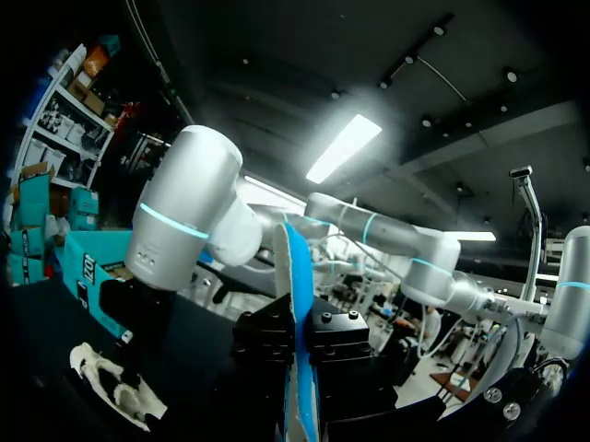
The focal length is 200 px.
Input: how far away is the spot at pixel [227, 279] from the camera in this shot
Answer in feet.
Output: About 4.2 feet from the camera.
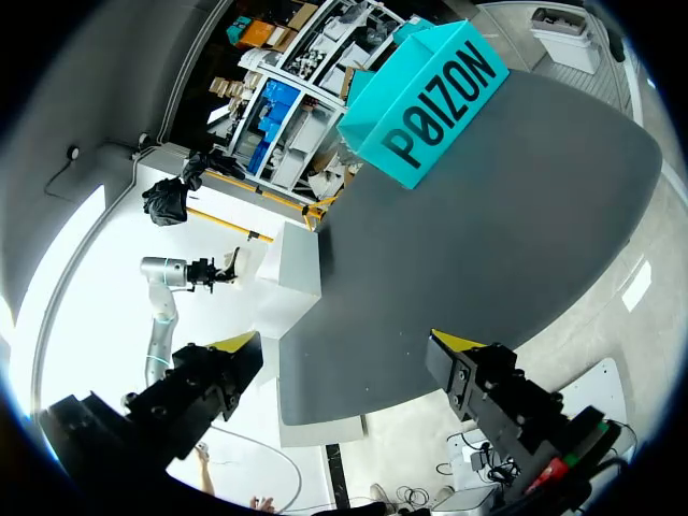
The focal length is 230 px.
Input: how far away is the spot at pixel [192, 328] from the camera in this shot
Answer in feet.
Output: About 4.4 feet from the camera.
